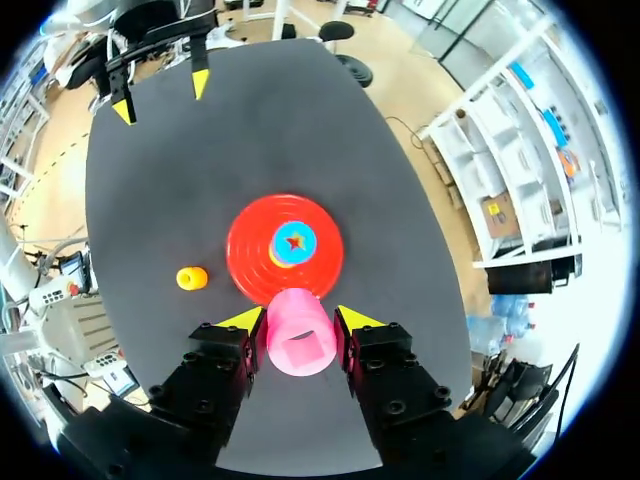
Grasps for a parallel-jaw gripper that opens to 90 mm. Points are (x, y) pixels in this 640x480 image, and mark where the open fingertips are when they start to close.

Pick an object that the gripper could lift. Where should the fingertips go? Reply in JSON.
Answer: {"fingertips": [[192, 260], [197, 296]]}

